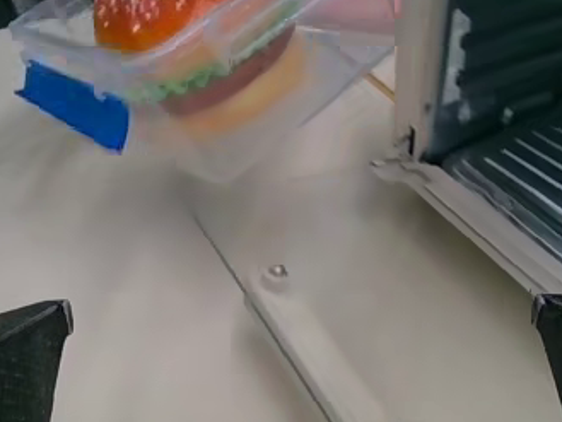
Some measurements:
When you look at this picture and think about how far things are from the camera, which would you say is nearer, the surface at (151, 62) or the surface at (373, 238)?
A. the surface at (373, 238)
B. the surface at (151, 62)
B
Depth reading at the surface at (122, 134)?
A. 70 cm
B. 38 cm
B
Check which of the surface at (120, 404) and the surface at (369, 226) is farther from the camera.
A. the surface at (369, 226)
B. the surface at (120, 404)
A
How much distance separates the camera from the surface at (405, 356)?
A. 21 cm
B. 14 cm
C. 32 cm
C
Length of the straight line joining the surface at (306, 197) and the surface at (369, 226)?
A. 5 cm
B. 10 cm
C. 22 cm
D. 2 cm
A
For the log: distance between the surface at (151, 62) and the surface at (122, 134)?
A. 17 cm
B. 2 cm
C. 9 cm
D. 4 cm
C
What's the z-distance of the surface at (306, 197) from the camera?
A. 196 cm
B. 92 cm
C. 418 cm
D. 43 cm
D
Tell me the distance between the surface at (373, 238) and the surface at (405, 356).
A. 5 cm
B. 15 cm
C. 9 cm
C
